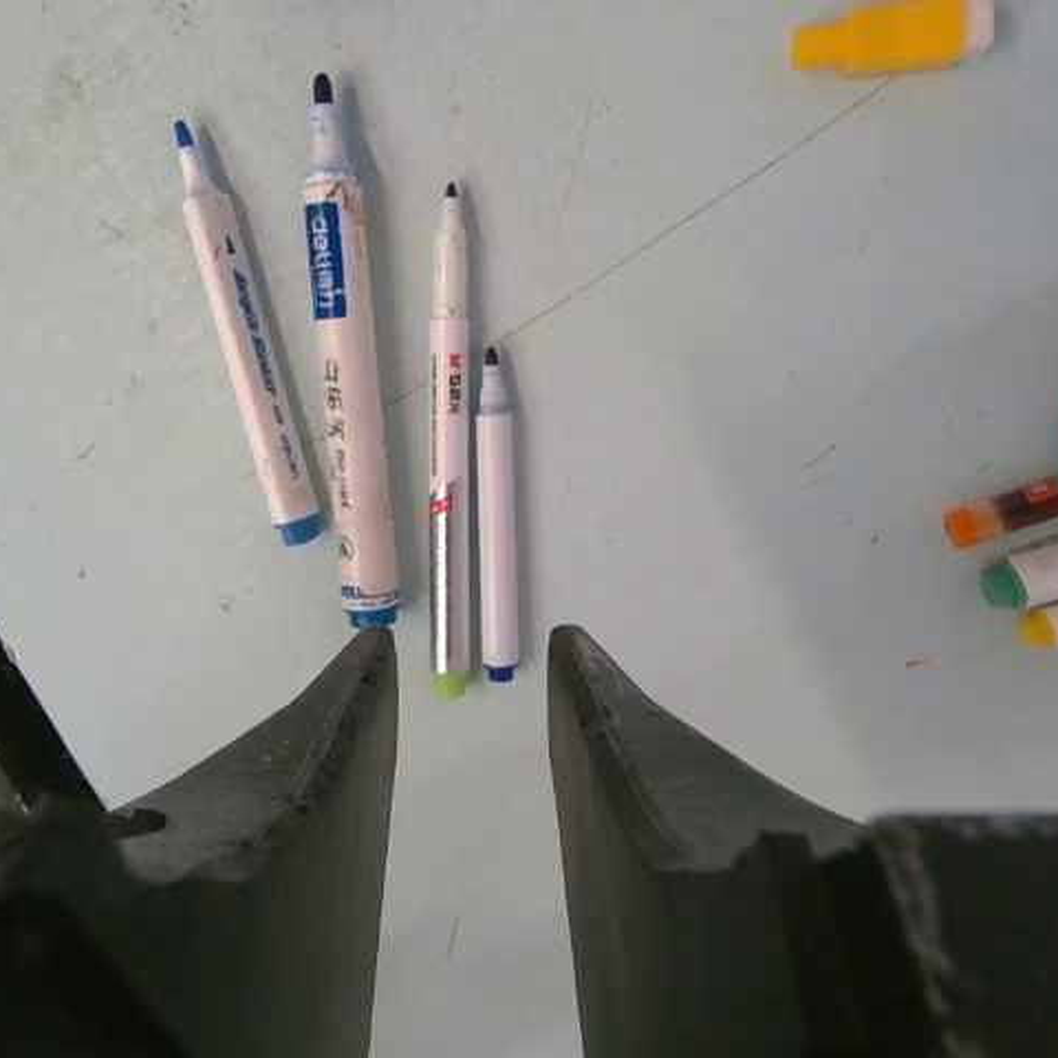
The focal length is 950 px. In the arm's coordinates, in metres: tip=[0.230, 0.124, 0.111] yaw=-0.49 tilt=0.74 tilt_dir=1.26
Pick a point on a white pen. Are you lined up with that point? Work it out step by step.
White pen: at (214, 230)
Spot straight below the gripper: (539, 535)
Gap right in the picture ≈ -0.081 m
Gap up in the picture ≈ 0.079 m
Picture right, in the arm's axes = (cos(yaw), sin(yaw)) = (cos(-0.49), sin(-0.49)) = (0.882, -0.471)
Picture up, in the arm's axes = (-sin(yaw), cos(yaw)) = (0.471, 0.882)
Move = gap right · picture right + gap up · picture up = -0.081 · (0.882, -0.471) + 0.079 · (0.471, 0.882) = (-0.034, 0.108) m
Target = tip + move = (0.230, 0.124) + (-0.034, 0.108) = (0.196, 0.232) m
Distance to move = √((-0.034)² + 0.108²) = 0.113 m
Lined up (within 0.02 m)? 0.113 ≥ 0.02, so no
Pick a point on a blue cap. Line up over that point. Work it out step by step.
Blue cap: at (298, 530)
Spot straight below the gripper: (539, 535)
Gap right in the picture ≈ -0.062 m
Gap up in the picture ≈ 0.002 m
Picture right, in the arm's axes = (cos(yaw), sin(yaw)) = (cos(-0.49), sin(-0.49)) = (0.882, -0.471)
Picture up, in the arm's axes = (-sin(yaw), cos(yaw)) = (0.471, 0.882)
Move = gap right · picture right + gap up · picture up = -0.062 · (0.882, -0.471) + 0.002 · (0.471, 0.882) = (-0.054, 0.031) m
Target = tip + move = (0.230, 0.124) + (-0.054, 0.031) = (0.176, 0.155) m
Distance to move = √((-0.054)² + 0.031²) = 0.062 m
Lined up before the move (within 0.02 m)? 0.062 ≥ 0.02, so no
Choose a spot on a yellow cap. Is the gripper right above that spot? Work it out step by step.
Yellow cap: at (902, 45)
Spot straight below the gripper: (539, 535)
Gap right in the picture ≈ 0.082 m
Gap up in the picture ≈ 0.113 m
Picture right, in the arm's axes = (cos(yaw), sin(yaw)) = (cos(-0.49), sin(-0.49)) = (0.882, -0.471)
Picture up, in the arm's axes = (-sin(yaw), cos(yaw)) = (0.471, 0.882)
Move = gap right · picture right + gap up · picture up = 0.082 · (0.882, -0.471) + 0.113 · (0.471, 0.882) = (0.126, 0.061) m
Target = tip + move = (0.230, 0.124) + (0.126, 0.061) = (0.356, 0.185) m
Distance to move = √(0.126² + 0.061²) = 0.140 m
Lined up (within 0.02 m)? 0.140 ≥ 0.02, so no
